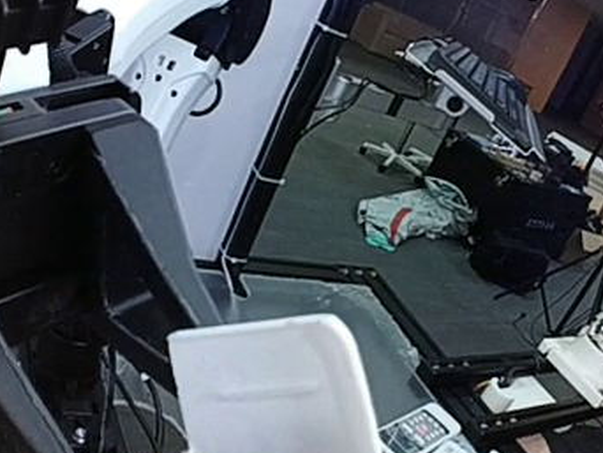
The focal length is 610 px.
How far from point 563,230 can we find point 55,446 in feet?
12.533

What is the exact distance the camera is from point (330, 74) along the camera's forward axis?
2.365 feet

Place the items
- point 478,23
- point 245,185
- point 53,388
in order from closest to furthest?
point 53,388 < point 245,185 < point 478,23

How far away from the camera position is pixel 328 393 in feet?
0.339

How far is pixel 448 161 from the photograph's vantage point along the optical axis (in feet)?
12.437

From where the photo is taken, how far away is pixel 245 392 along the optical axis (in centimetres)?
10.6

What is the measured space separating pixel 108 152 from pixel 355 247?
111.19 inches

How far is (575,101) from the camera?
4.573 meters

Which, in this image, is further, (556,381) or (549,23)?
(549,23)

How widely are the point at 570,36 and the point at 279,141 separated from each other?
4554 millimetres

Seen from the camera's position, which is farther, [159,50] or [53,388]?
[53,388]

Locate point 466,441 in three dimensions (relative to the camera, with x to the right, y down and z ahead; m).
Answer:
(0.193, 0.264, 0.684)

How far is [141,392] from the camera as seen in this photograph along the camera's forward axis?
1.876ft

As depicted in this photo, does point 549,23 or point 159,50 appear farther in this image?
point 549,23

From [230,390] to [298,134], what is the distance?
661mm

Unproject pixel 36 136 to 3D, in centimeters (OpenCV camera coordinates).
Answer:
(-6.5, -2.1, 13.8)

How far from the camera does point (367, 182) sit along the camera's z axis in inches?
147.48

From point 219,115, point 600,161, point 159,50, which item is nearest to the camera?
point 159,50

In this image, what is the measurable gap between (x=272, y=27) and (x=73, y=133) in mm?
567

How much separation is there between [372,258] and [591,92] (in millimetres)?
2880

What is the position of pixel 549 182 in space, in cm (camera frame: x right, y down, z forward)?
(152.6, -25.9, 351.5)

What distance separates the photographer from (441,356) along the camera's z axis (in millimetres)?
833

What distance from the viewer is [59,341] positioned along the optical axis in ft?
1.649
